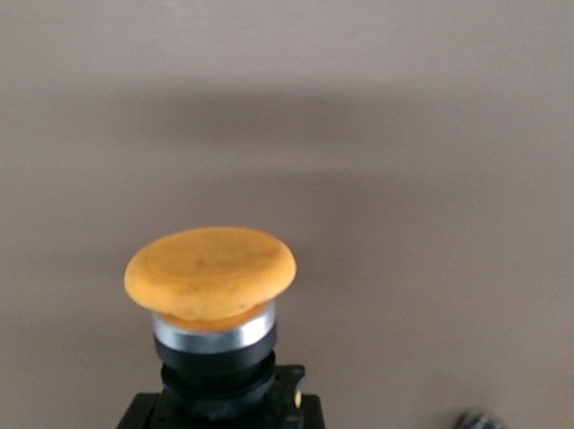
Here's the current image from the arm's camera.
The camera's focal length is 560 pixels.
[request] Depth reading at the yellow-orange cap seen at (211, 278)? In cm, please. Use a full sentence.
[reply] The yellow-orange cap seen at (211, 278) lies at roughly 12.2 centimeters from the camera.
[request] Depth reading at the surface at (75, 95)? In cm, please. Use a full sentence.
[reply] The surface at (75, 95) lies at roughly 31.6 centimeters from the camera.
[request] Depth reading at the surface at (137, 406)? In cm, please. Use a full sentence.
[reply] The surface at (137, 406) lies at roughly 14.5 centimeters from the camera.
